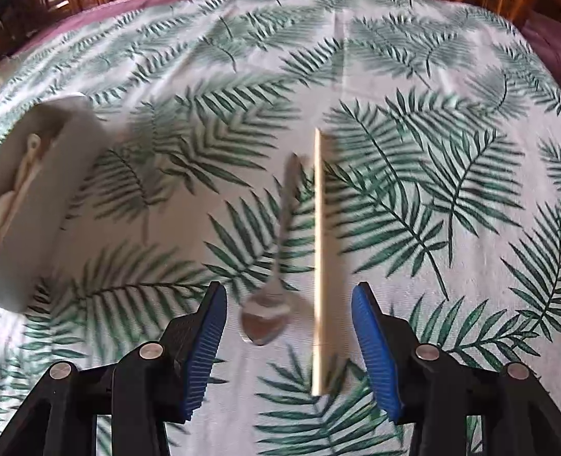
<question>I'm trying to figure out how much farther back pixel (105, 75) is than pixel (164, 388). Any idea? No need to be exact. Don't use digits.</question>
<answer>Twelve inches</answer>
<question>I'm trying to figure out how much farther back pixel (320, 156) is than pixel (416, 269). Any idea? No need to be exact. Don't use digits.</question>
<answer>Two inches</answer>
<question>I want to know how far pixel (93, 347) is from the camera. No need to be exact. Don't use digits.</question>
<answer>Seven inches</answer>
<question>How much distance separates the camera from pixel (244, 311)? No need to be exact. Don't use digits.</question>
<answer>Seven inches</answer>
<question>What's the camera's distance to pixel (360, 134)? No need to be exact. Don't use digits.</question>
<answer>Ten inches</answer>
